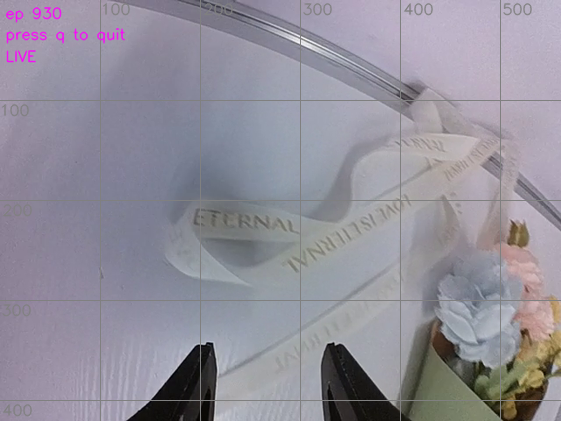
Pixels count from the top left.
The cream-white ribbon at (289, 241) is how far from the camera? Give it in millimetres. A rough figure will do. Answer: Approximately 175 millimeters.
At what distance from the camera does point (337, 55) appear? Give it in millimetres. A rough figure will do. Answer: Approximately 212 millimeters.
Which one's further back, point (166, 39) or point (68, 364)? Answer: Point (166, 39).
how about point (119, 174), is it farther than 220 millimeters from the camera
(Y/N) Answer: N.
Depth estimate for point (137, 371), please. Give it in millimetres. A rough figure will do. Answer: Approximately 137 millimeters.
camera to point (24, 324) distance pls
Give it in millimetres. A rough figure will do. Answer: Approximately 120 millimeters.
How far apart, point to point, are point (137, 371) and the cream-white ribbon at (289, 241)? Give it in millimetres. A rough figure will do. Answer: Approximately 118 millimeters.
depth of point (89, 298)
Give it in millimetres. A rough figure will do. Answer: Approximately 136 millimeters.
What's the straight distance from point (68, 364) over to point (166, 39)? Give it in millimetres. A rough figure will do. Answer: Approximately 208 millimeters.
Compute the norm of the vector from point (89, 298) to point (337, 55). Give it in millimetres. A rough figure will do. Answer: Approximately 238 millimeters.
